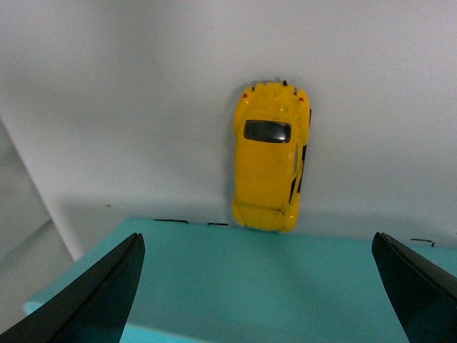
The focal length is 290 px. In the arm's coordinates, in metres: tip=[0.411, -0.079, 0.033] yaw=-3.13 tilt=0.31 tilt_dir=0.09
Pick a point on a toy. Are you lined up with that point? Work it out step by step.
Toy: pixel (271, 153)
Going straight down, the gripper lands at: (281, 153)
Gap right in the picture ≈ -0.006 m
Gap up in the picture ≈ 0.000 m
Picture right, in the arm's axes = (cos(yaw), sin(yaw)) = (cos(-3.13), sin(-3.13)) = (-1.000, -0.012)
Picture up, in the arm's axes = (-sin(yaw), cos(yaw)) = (0.012, -1.000)
Move = gap right × picture right + gap up × picture up = -0.006 × (-1.000, -0.012) + 0.000 × (0.012, -1.000) = (0.006, 0.000) m
Target = tip + move = (0.411, -0.079) + (0.006, 0.000) = (0.417, -0.079) m
Length of the move = √(0.006² + 0.000²) = 0.006 m
Lined up (within 0.02 m)? 0.006 < 0.02, so yes
